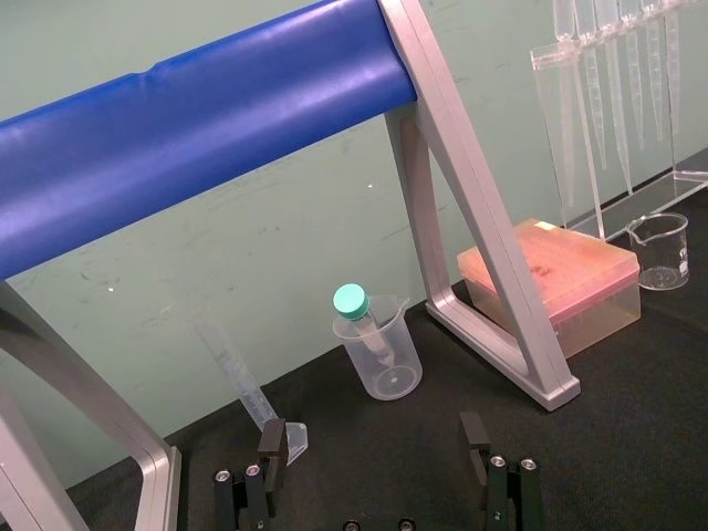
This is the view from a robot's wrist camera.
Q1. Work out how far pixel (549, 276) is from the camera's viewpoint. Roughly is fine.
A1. 30 centimeters

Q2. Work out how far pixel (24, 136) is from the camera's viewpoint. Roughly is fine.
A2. 22 centimeters

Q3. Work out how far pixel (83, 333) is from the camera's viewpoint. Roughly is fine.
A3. 65 centimeters

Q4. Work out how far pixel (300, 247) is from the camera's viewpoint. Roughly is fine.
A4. 69 centimeters

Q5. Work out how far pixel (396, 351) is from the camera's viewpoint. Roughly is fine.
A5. 33 centimeters

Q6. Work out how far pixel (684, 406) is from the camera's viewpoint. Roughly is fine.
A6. 24 centimeters

